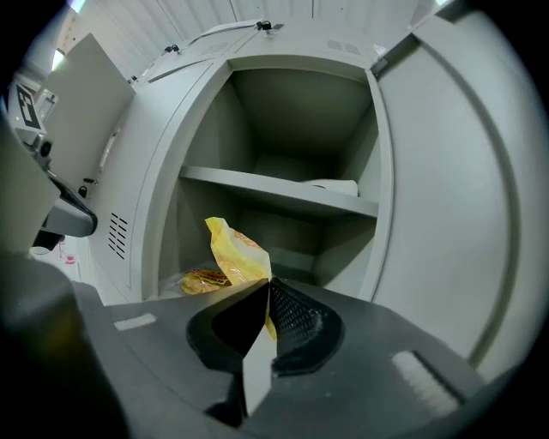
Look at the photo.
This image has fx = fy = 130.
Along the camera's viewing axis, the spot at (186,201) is 22.1 cm out.
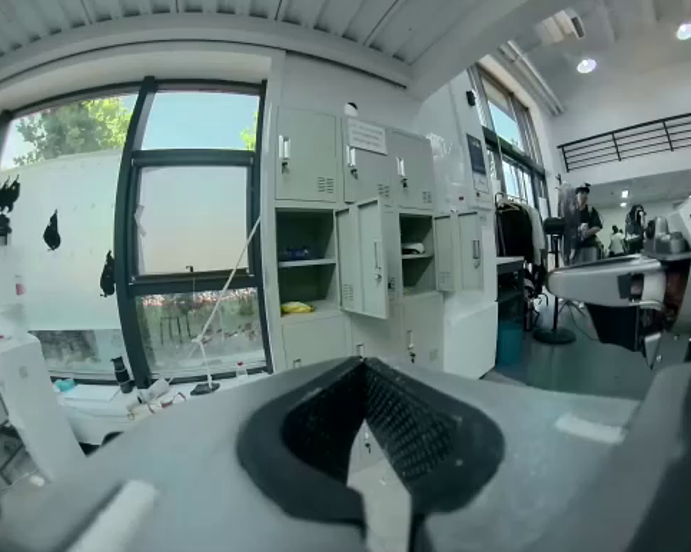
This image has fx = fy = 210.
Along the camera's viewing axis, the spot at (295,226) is 118.2 cm out.
